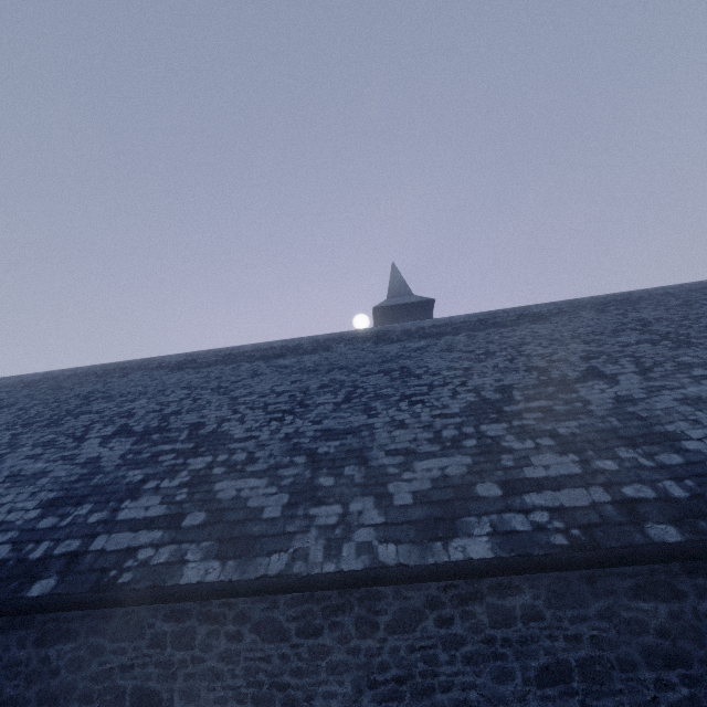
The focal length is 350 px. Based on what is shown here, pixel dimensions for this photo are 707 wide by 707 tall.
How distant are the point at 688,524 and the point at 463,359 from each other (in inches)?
225

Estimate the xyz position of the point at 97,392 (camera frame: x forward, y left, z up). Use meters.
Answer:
(11.16, 8.07, -1.24)

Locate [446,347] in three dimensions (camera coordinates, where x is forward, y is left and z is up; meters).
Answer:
(10.52, -2.78, 0.18)

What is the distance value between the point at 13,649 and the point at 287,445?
174 inches

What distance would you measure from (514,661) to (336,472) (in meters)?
3.27

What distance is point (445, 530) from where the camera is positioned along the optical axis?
15.1 ft

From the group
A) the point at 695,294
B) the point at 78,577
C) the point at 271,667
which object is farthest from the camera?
the point at 695,294

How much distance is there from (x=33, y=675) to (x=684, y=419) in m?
10.1

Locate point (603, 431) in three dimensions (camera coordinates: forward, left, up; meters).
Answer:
(5.87, -4.16, -1.29)

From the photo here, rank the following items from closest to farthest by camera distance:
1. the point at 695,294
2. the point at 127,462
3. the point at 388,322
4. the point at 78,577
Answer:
the point at 78,577 < the point at 127,462 < the point at 695,294 < the point at 388,322

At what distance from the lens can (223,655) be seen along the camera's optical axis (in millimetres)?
4297

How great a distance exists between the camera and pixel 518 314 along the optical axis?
1192cm

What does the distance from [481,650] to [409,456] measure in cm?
266

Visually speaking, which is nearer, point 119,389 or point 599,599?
point 599,599

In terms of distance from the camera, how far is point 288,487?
5.84 metres

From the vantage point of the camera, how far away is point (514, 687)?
3.88 meters

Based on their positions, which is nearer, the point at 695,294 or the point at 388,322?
the point at 695,294

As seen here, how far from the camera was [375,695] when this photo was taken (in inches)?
157

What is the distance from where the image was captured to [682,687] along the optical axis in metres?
3.72

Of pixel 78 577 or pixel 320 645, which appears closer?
pixel 320 645

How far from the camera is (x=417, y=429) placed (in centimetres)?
683

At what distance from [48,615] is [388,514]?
4718 mm

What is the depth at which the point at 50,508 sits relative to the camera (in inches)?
245
